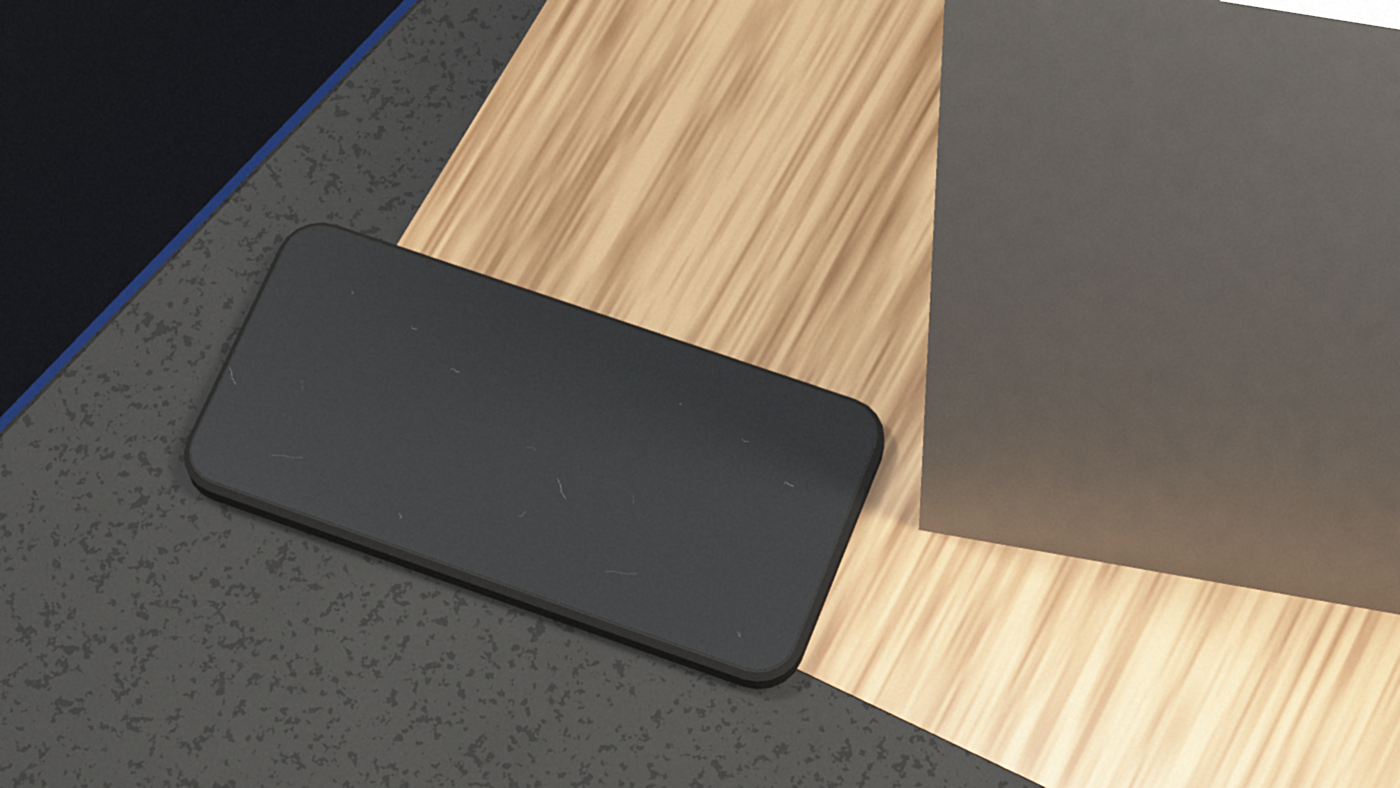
What is the longest dimension of the phone (cm)? Tell me briefly.
close to 14.7 cm
gripper aperture needed for the phone (cm)? Tell me briefly.
Something like 7.2 cm.
Tell me how far into the scene the phone sits, measured from the camera. Use cm. Tell me briefly.
About 83.3 cm from the camera.
